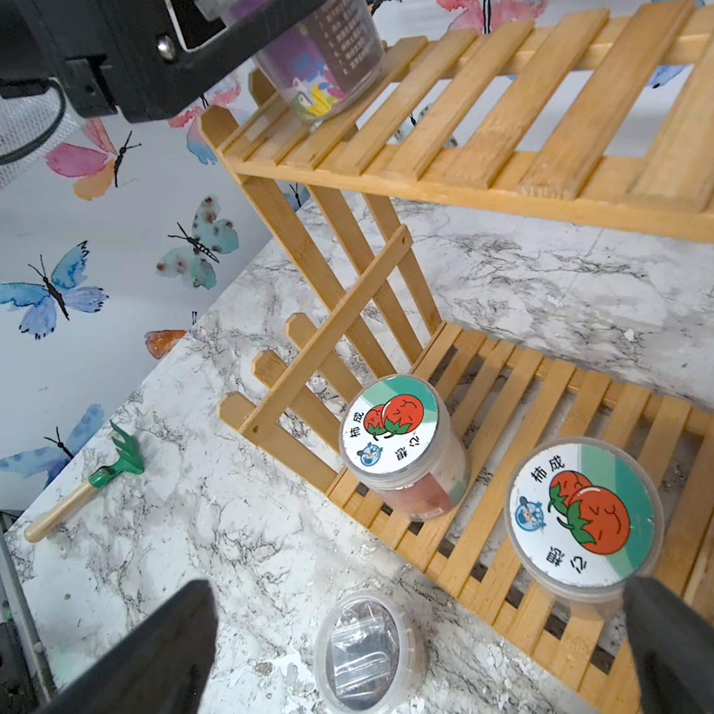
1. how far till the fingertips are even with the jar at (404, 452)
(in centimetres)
18.0
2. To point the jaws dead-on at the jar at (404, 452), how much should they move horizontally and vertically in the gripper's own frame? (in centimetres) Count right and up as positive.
-0.6, -9.8
